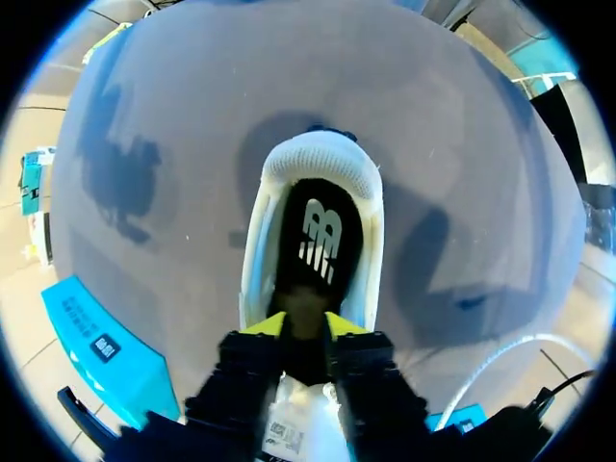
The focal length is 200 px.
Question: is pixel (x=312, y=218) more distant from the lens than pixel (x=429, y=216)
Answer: Nope.

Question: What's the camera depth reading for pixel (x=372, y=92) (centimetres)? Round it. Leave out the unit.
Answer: 16

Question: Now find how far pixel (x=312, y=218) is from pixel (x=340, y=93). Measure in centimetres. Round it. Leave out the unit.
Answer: 13

